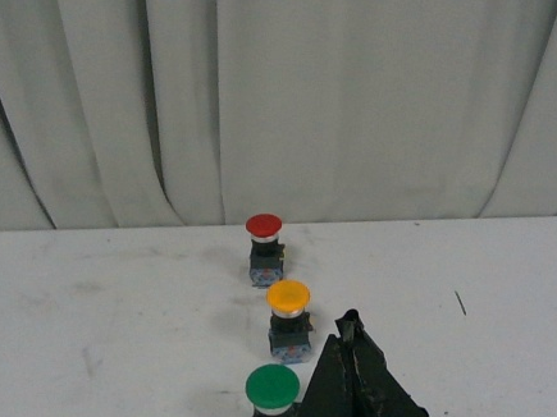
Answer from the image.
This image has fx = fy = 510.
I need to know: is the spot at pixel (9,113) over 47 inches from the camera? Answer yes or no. No.
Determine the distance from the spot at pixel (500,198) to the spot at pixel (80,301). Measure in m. 0.522 meters or so.
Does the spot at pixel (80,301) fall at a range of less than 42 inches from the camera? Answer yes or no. Yes.
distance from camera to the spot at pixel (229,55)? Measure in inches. Somewhere near 20.7 inches.
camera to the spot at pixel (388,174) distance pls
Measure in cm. It's roughly 62.4 centimeters from the lens.
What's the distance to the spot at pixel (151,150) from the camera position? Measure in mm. Around 602 millimeters.
